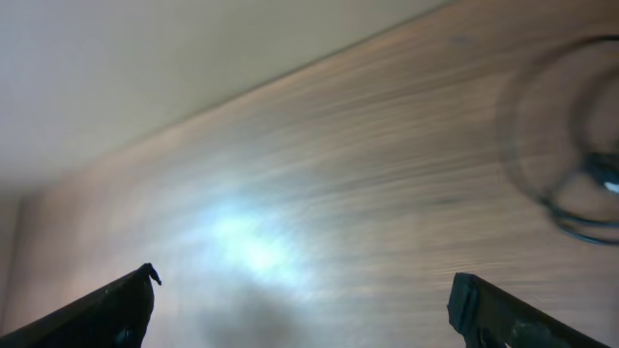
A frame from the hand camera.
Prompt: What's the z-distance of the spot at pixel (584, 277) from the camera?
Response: 33.1 centimeters.

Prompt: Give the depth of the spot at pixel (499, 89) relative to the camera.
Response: 40.7 centimeters.

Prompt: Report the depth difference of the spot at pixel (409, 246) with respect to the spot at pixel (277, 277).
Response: -7.7 centimeters.

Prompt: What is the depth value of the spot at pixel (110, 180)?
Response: 74.5 centimeters.

